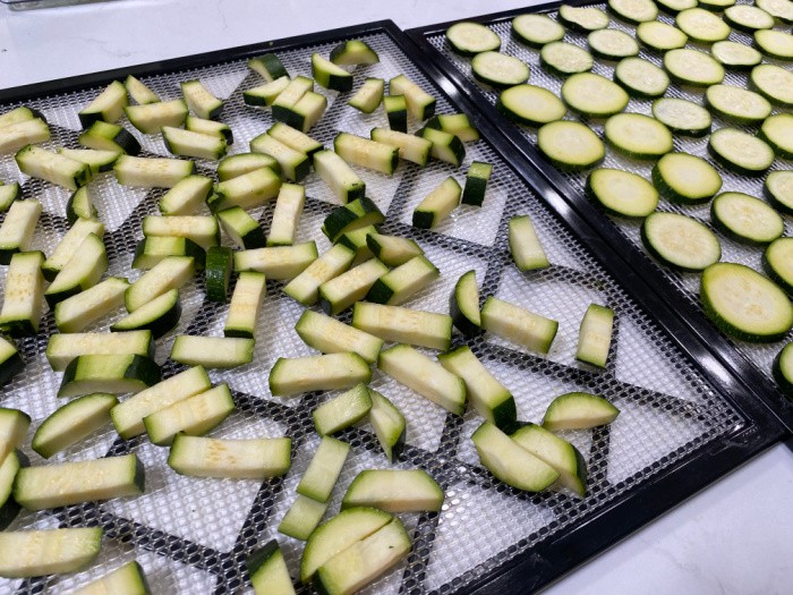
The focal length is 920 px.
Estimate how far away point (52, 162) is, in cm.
50.9
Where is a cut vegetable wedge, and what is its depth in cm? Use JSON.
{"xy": [78, 482], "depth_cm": 39.3}
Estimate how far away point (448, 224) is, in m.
0.52
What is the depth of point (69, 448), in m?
0.41
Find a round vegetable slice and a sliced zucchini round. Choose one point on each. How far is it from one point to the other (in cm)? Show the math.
Round vegetable slice: at (680, 241), depth ≈ 50.0 cm
Sliced zucchini round: at (744, 303), depth ≈ 47.4 cm
Difference in the image plane ≈ 4.2 cm
Depth difference = 50.0 − 47.4 = 2.6 cm
Total distance = √(difference in the image plane² + depth difference²) = √(4.2² + 2.6²) = 4.9 cm
